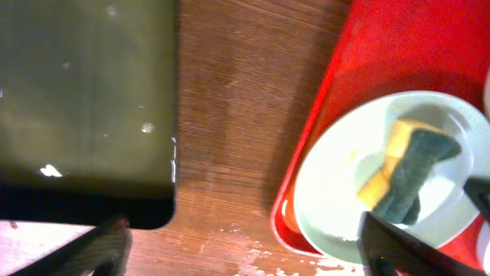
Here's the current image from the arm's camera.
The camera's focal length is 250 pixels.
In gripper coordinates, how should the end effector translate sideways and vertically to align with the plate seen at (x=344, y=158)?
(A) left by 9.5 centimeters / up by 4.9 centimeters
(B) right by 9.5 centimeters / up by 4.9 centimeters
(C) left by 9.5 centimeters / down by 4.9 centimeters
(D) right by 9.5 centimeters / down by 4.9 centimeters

D

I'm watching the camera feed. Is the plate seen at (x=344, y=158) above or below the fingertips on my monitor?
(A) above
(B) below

A

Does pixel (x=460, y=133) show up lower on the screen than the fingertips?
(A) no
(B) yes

A

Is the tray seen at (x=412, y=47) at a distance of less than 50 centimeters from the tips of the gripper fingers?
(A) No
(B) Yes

B

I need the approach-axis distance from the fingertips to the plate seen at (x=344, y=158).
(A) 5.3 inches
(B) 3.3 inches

A

